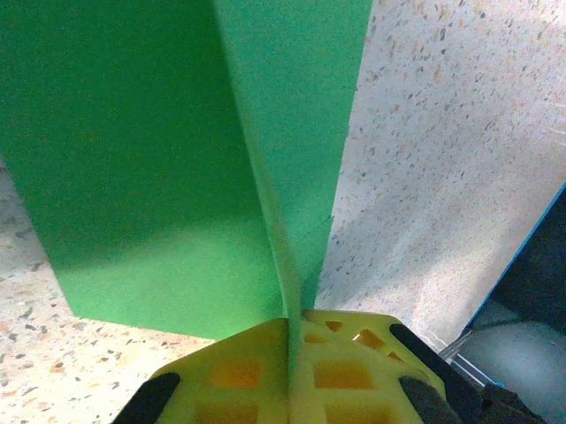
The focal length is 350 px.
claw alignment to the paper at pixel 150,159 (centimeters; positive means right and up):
(-3.3, 4.7)
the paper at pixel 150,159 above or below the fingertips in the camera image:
above
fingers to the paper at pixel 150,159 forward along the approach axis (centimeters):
1.0
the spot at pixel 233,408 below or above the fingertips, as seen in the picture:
below
